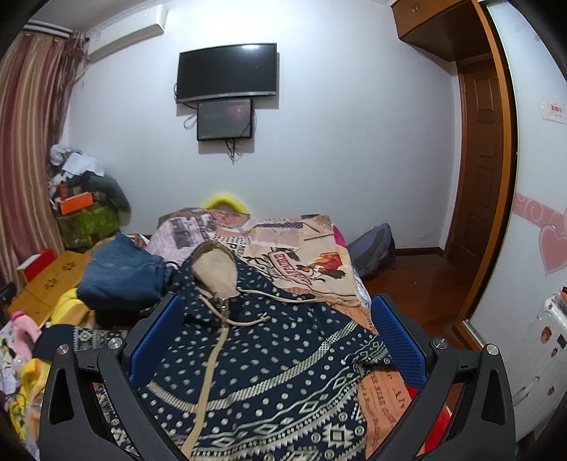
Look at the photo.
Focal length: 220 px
(1) Checking: how far is the bed @ (301, 248) from my camera right now in inches?
Solution: 31.6 inches
(2) Check: the patterned navy hooded jacket @ (269, 358) nearer than 6 inches to camera?
Solution: no
(3) How far does the camera sit from the folded jeans @ (124, 277) in inches?
Solution: 17.2 inches
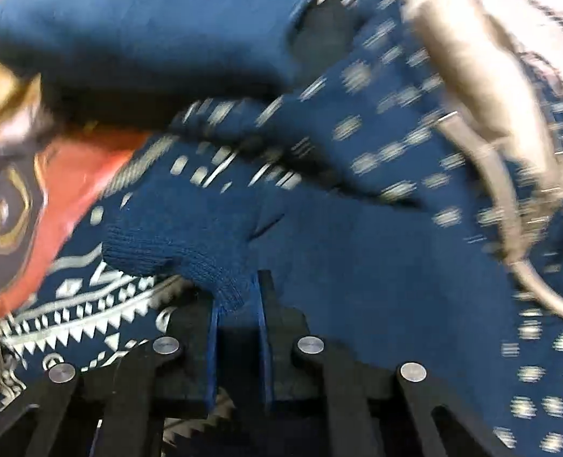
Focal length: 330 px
(4) Checking: how far is the hoodie @ (483, 231) from my camera right now in inches?
Solution: 6.0 inches
(5) Check: point (87, 179) nearer than 20 inches to camera?
Solution: yes
(6) How far does the camera sit from point (12, 99) in inches?
Solution: 9.1 inches
